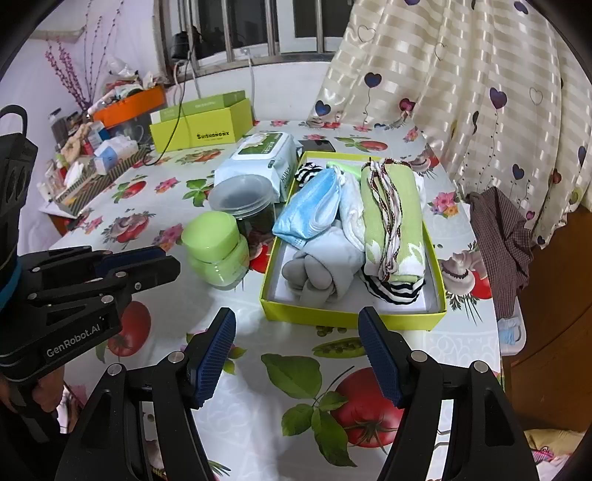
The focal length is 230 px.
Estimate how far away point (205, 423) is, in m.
0.128
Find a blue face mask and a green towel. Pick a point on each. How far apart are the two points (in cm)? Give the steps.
Blue face mask: pixel (311, 211), depth ≈ 18.5 cm
Green towel: pixel (410, 259), depth ≈ 16.9 cm
Gap across the image ≈ 9.0 cm
Depth gap = 18.5 - 16.9 = 1.6 cm
Straight-line distance = sqrt(gap across the image^2 + depth gap^2) = sqrt(9.0^2 + 1.6^2) = 9.1 cm
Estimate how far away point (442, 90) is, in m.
0.388
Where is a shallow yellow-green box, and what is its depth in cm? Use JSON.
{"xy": [399, 318], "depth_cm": 15.4}
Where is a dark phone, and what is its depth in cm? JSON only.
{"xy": [309, 145], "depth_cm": 43.8}
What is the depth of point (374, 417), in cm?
12.8
